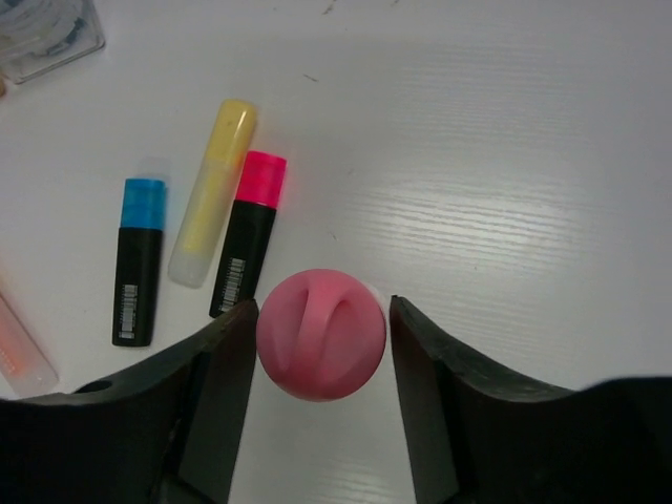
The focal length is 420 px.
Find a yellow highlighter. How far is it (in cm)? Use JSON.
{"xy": [211, 198], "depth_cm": 25.5}
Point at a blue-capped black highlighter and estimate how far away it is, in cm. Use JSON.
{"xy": [143, 209], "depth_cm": 25.6}
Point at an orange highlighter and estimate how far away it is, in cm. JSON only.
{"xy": [26, 370], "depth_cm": 25.3}
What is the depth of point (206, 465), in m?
0.09
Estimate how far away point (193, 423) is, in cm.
8.5
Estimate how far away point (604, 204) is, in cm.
24.6
